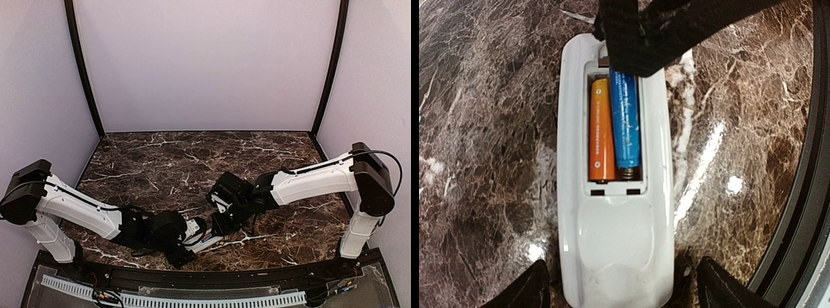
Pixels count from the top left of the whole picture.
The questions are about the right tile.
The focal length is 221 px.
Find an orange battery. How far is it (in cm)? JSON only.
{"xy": [601, 132], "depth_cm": 8.8}
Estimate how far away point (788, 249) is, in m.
0.100
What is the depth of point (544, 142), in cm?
10.5
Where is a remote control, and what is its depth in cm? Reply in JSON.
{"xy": [612, 243], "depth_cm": 8.0}
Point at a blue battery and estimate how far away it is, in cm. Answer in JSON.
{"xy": [626, 122], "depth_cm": 8.6}
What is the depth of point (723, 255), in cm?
9.9
